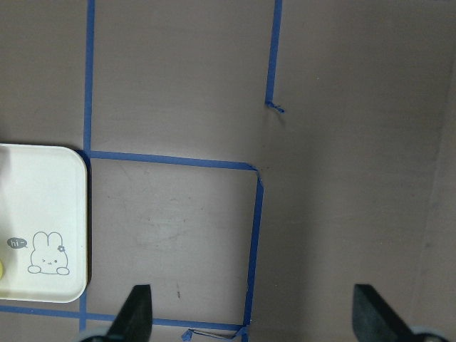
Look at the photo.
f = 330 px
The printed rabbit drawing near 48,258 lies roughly 42.0 cm from the fingertips.
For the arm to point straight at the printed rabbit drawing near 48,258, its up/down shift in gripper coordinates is 10.1 cm down.
